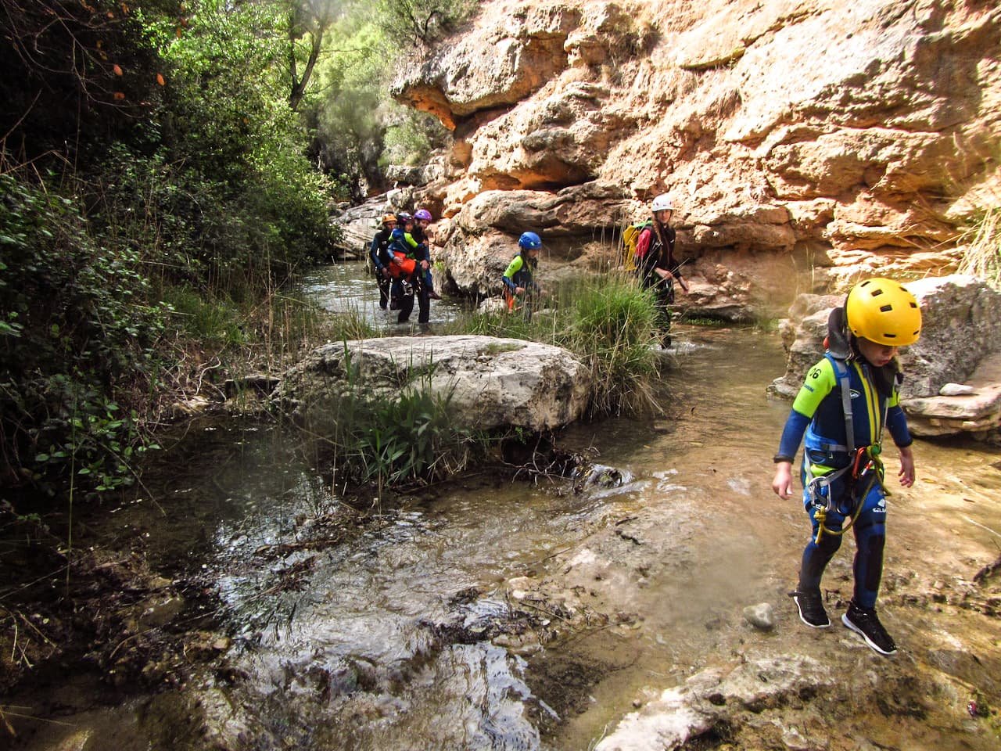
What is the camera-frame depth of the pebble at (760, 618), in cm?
234.6
